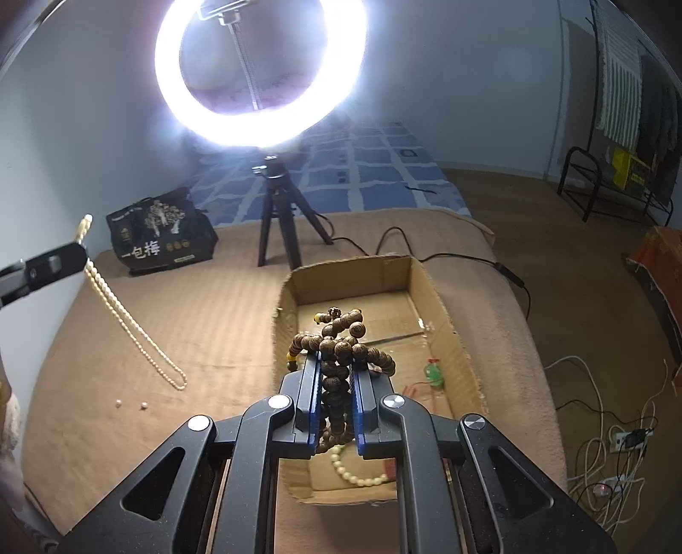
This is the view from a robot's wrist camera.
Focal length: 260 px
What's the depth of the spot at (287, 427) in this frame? The camera is 71 mm from the spot at (287, 427).
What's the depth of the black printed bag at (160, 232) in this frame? The camera is 421 mm from the black printed bag at (160, 232).
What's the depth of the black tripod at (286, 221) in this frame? The camera is 334 mm from the black tripod at (286, 221).
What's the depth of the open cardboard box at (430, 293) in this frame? The camera is 283 mm from the open cardboard box at (430, 293).
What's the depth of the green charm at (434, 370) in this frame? The camera is 263 mm from the green charm at (434, 370).
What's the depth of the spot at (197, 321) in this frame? The camera is 361 mm from the spot at (197, 321).
